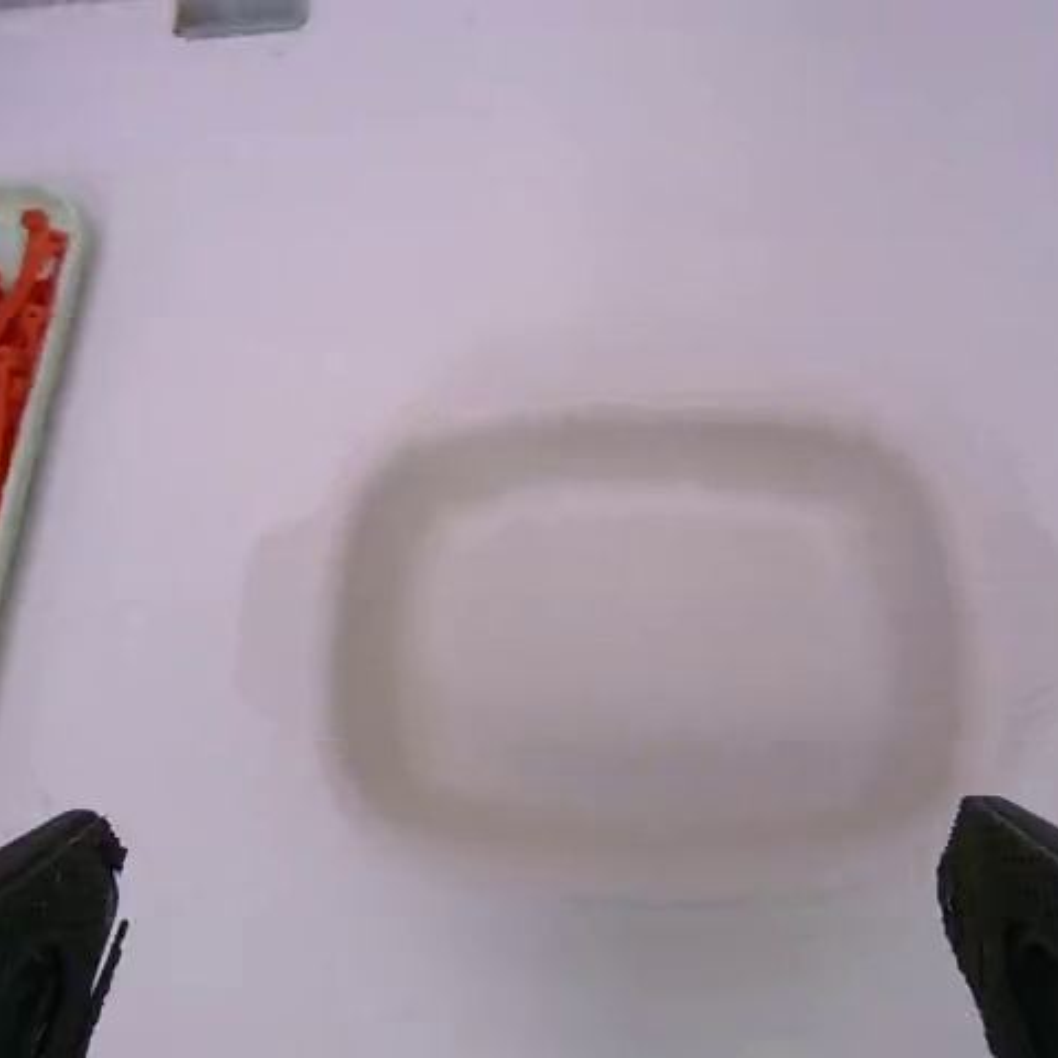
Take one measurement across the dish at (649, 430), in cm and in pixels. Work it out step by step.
Real size ≈ 17.9 cm
Edge pixels: (331, 638), (959, 638)
Apparent size = 959 − 331 = 628 px
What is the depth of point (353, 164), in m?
0.365
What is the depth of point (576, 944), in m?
0.253
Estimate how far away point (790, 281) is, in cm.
32.3
